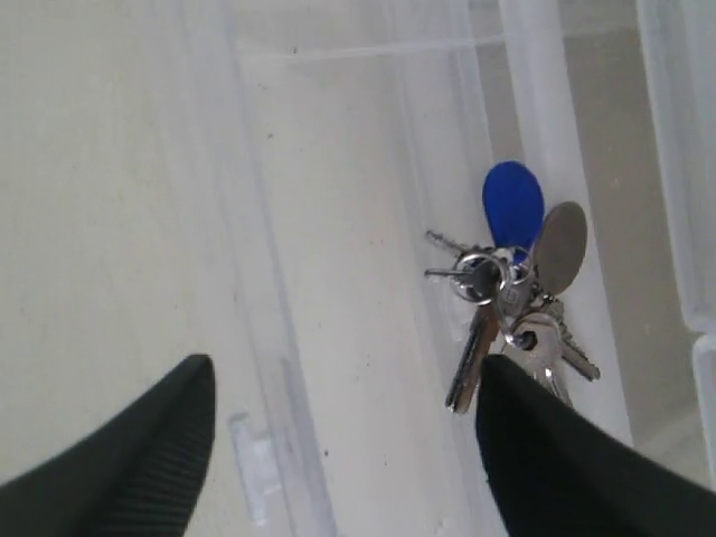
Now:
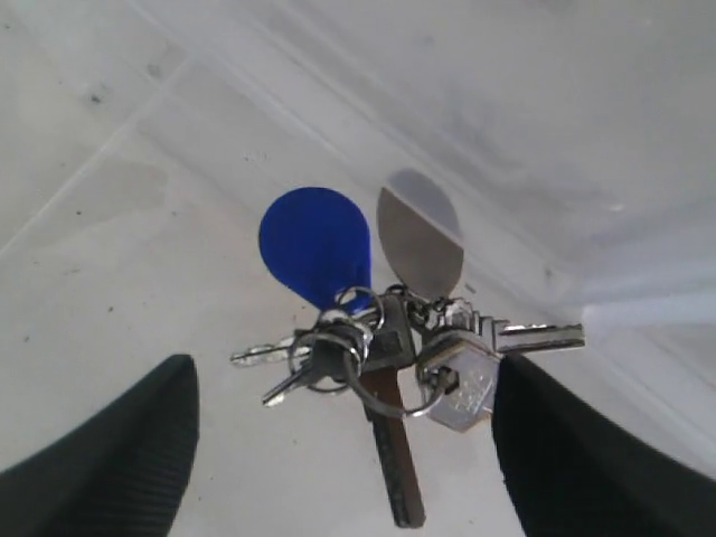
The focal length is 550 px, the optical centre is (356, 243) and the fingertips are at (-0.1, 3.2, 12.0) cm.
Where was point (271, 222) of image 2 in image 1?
[496, 176]
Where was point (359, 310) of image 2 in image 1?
[515, 263]
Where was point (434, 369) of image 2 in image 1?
[525, 331]
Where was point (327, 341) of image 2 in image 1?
[493, 265]
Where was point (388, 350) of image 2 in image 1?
[506, 301]
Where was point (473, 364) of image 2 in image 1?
[550, 343]
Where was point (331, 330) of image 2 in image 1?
[500, 261]
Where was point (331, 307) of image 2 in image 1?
[505, 247]
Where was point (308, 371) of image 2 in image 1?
[465, 274]
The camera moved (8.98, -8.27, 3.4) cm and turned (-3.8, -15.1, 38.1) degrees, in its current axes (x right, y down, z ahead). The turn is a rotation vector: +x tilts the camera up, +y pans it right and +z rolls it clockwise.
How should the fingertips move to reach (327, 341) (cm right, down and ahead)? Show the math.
Match in image 1: (493, 265)
Lens distortion: small
Without the rotation = (493, 265) rotated by (3.8, 15.1, -38.1) degrees = (621, 82)
Parallax in x = 621 - 327 = 294 px
Pixels from centre = 621 - 356 = 265 px
Depth = (focal length * move right - pixels from centre * move ahead) / parallax = (550 * 8.98 - 265 * 3.4) / 294 = (4939 - 901) / 294 = 4038 / 294 = 13.7 cm
Right of the camera = (x - centre x) * depth / focal length = (327 - 356) * 13.7 / 550 = -0.7 cm
Down from the camera = (y - centre y) * depth / focal length = (341 - 243) * 13.7 / 550 = 2.4 cm
Offset = (right, down, depth) - fingertips = (-0.7, 2.4, 13.7) - (-0.1, 3.2, 12.0) = (-0.6, -0.8, 1.7) cm
Between the fingers? no
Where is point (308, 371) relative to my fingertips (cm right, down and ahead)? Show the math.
Match in image 1: (465, 274)
Lens distortion: small
Without the rotation = (465, 274) rotated by (3.8, 15.1, -38.1) degrees = (600, 111)
Parallax in x = 600 - 308 = 292 px
Pixels from centre = 600 - 356 = 244 px
Depth = (focal length * move right - pixels from centre * move ahead) / parallax = (550 * 8.98 - 244 * 3.4) / 292 = (4939 - 829.6) / 292 = 4109.4 / 292 = 14.1 cm
Right of the camera = (x - centre x) * depth / focal length = (308 - 356) * 14.1 / 550 = -1.2 cm
Down from the camera = (y - centre y) * depth / focal length = (371 - 243) * 14.1 / 550 = 3.3 cm
Offset = (right, down, depth) - fingertips = (-1.2, 3.3, 14.1) - (-0.1, 3.2, 12.0) = (-1.1, 0.1, 2.1) cm
Between the fingers? no
